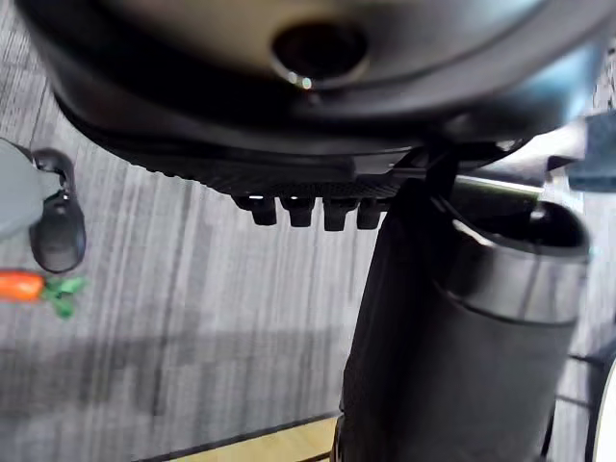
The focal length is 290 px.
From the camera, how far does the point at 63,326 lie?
19.26 inches

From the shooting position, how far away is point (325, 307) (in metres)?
0.769

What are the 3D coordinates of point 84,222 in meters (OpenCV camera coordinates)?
(-0.404, -0.043, 0.493)

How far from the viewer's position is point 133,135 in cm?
5.1

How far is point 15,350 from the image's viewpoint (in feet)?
1.498

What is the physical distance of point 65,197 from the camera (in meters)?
0.470

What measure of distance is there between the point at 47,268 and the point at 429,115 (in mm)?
635

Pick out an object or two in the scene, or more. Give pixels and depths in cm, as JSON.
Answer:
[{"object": "carrot", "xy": [27, 286], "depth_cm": 46.0}]

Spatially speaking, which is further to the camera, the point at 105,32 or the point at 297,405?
the point at 297,405

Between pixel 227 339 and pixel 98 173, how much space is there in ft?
1.310

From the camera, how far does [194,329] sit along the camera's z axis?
1.962 feet

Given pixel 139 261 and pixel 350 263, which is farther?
pixel 350 263

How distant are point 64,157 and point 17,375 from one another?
366 millimetres

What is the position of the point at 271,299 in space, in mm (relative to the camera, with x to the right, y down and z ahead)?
(-114, 124, 683)

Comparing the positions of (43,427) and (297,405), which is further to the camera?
(297,405)

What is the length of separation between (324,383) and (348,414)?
0.774 m

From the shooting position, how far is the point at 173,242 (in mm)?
566

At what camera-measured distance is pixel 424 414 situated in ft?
0.180
